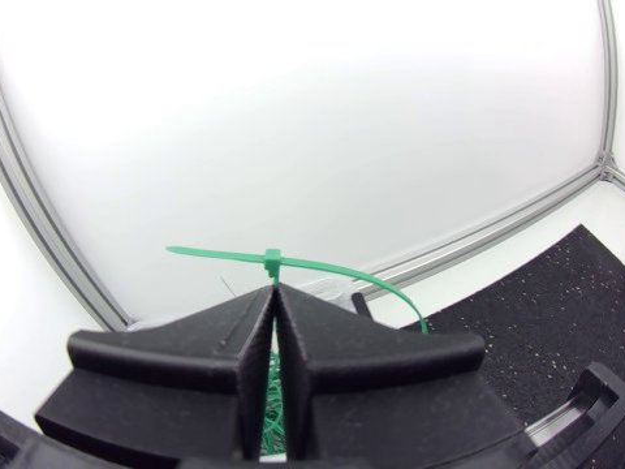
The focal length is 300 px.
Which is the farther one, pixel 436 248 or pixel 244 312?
pixel 436 248

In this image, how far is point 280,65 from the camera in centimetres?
30.6

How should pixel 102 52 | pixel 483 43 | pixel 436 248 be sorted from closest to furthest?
pixel 102 52 < pixel 483 43 < pixel 436 248

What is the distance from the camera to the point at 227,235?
1.372 feet

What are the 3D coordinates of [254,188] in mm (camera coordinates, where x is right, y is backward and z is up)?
(-78, -389, 62)

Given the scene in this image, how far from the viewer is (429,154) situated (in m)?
0.424

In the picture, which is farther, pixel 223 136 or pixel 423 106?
pixel 423 106

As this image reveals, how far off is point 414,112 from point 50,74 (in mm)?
506

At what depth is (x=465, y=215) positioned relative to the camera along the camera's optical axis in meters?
0.519

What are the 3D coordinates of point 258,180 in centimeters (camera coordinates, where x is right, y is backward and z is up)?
(-7.1, -38.4, 7.2)

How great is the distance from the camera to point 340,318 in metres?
0.068

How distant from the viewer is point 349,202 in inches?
17.23

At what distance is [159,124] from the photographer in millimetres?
308

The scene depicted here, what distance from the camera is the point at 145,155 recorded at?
324mm

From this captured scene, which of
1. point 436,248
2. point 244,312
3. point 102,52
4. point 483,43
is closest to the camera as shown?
point 244,312

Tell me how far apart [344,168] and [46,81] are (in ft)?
1.430

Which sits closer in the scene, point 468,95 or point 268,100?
point 268,100

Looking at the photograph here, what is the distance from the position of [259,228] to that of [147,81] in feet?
0.839

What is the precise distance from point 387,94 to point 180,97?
26.6 cm

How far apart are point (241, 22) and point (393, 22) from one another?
0.194 meters

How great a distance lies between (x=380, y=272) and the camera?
506 mm

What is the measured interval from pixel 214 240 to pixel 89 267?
22.1cm

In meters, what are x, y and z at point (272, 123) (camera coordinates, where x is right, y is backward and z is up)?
(-0.047, -0.345, 0.138)
